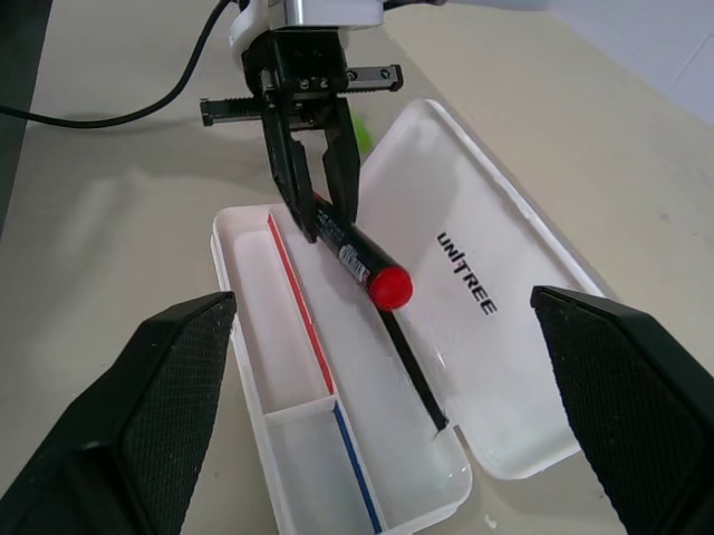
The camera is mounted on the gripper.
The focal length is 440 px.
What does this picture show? A black robot gripper holds a dark marker with a red end above an open white plastic box on a pale table.
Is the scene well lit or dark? It is well lit.
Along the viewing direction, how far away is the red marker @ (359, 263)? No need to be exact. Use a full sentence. Relative to the camera, the red marker @ (359, 263) sits at a depth of 9 inches.
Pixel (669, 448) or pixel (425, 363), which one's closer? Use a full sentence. Measured from the camera, the closer of pixel (425, 363) and pixel (669, 448) is pixel (669, 448).
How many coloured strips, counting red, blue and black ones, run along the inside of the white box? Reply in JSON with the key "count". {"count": 3}
